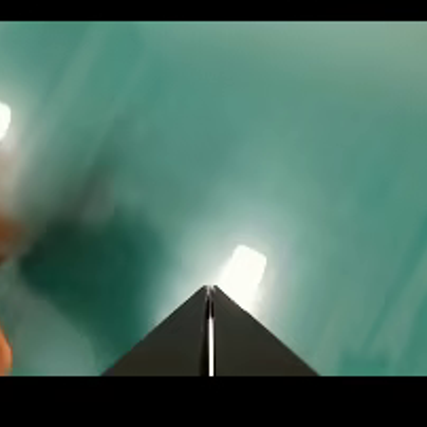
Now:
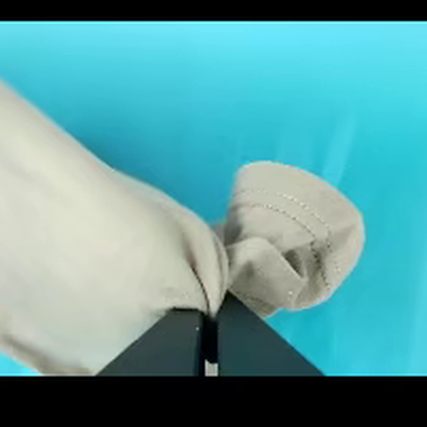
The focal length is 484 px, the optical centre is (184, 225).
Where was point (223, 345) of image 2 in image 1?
on the gripper
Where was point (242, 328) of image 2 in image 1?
on the gripper
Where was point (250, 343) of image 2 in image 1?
on the gripper
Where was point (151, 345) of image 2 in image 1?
on the gripper
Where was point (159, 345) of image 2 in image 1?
on the gripper
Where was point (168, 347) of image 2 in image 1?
on the gripper
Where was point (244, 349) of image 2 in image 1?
on the gripper
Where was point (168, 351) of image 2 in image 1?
on the gripper
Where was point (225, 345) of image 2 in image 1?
on the gripper
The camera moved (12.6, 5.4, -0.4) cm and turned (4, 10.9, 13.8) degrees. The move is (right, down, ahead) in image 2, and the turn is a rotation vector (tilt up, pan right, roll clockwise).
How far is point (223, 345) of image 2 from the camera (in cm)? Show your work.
Same point in image 1: it moves with the camera, so can't triangulate
Depth ~ 12.4 cm
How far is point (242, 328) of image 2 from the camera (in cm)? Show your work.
Same point in image 1: it moves with the camera, so can't triangulate
Depth ~ 13.0 cm
